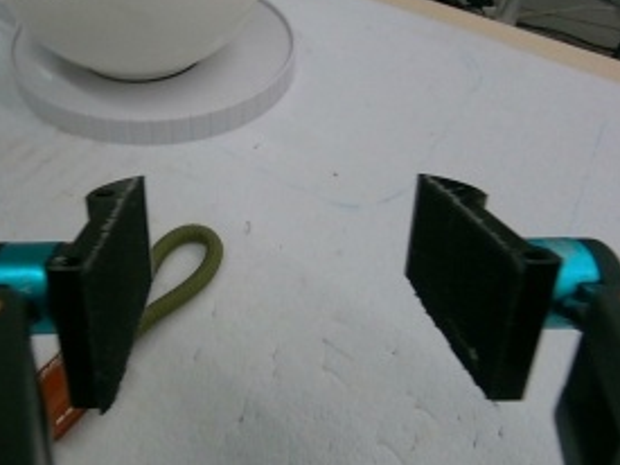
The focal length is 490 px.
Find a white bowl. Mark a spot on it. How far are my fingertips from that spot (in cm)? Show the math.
Where the fingertips would meet: at (279, 267), depth ≈ 11.2 cm
White bowl: at (136, 21), depth ≈ 21.3 cm
Ahead = object depth - fingertip depth = 21.3 - 11.2 = 10.1 cm
Right of the fingertips ≈ -5.4 cm
Down from the fingertips ≈ -10.1 cm
Total distance = √(ahead² + right² + down²) = √(10.1² + (-5.4)² + (-10.1)²) = 15.3 cm
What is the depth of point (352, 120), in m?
0.269
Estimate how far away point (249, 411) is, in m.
0.166
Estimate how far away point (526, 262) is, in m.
0.071
